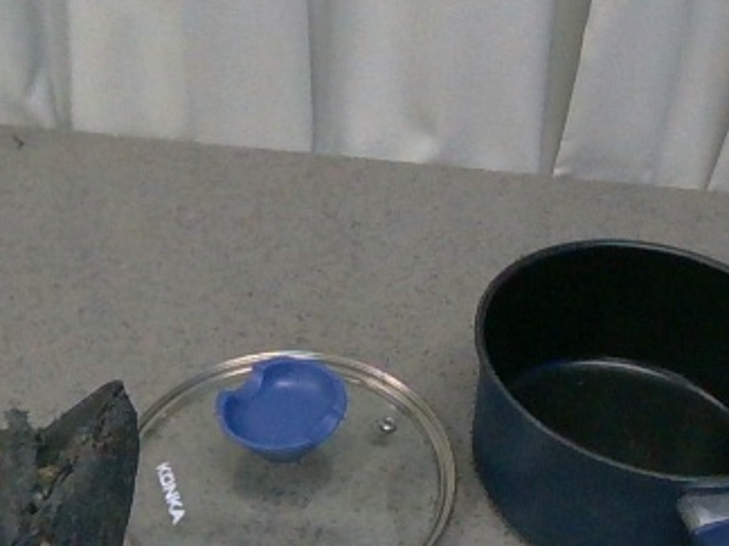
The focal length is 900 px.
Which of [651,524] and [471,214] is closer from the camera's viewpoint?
[651,524]

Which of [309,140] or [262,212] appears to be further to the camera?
[309,140]

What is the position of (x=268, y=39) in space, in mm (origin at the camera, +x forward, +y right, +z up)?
(688, -72, 179)

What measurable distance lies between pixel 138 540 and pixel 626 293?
284 mm

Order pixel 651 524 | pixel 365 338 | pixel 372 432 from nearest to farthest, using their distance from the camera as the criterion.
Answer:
pixel 651 524 < pixel 372 432 < pixel 365 338

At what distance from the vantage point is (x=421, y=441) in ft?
1.561

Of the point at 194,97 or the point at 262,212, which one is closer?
the point at 262,212

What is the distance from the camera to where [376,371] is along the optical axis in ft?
1.664

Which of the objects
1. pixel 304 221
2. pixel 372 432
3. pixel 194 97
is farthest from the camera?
pixel 194 97

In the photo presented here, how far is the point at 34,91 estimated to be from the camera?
2.469ft

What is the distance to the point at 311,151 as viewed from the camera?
74.8 cm

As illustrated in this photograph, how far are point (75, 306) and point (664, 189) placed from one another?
451mm

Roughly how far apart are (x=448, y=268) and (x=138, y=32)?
31.2 cm

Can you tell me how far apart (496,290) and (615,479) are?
122 mm

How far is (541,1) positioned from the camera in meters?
0.629

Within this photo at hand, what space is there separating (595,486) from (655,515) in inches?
1.08

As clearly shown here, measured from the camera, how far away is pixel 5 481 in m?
0.081

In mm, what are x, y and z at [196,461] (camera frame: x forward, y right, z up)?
(465, -84, -96)

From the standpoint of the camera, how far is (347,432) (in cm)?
48.0

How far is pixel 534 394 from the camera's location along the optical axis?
499 millimetres

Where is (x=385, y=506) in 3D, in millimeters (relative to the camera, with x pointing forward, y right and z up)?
(442, 11, -114)

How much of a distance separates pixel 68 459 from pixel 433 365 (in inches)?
17.74

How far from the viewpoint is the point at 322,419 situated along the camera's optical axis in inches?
16.74
